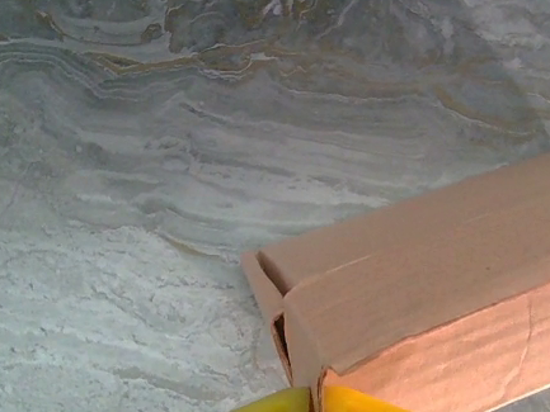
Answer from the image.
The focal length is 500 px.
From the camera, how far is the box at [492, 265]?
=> Approximately 10.8 centimeters.
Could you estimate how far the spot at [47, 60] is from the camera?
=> Approximately 21.0 centimeters.
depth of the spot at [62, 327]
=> Approximately 20.6 centimeters.
